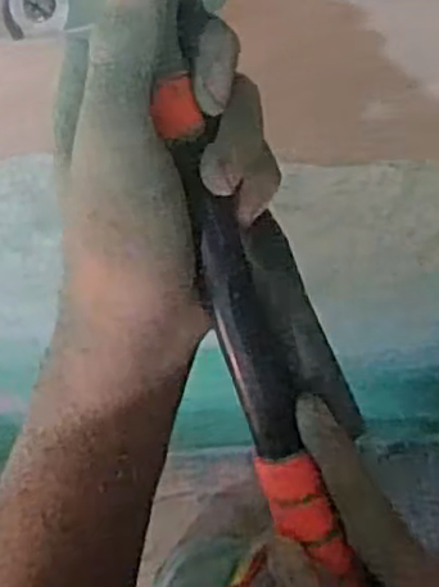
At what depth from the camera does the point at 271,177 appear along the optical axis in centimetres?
29.6

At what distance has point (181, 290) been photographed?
0.919ft

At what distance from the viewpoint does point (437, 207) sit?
23.42 inches

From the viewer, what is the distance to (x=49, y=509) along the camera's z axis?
12.80 inches

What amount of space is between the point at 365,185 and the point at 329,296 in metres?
0.201

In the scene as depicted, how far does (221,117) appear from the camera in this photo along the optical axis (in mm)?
279

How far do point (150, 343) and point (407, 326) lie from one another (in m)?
0.605

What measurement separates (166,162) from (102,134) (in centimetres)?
2.6

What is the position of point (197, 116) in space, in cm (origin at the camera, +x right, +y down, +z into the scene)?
(-0.7, -5.8, 27.0)

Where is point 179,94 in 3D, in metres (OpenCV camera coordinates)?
(-0.013, -0.064, 0.264)

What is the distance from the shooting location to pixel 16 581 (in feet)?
1.107

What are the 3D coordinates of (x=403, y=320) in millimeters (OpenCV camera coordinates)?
(178, 23, 831)

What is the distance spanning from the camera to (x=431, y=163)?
52.0 centimetres

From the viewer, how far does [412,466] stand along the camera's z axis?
1.838 m

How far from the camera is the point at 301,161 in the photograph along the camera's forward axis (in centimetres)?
50.7
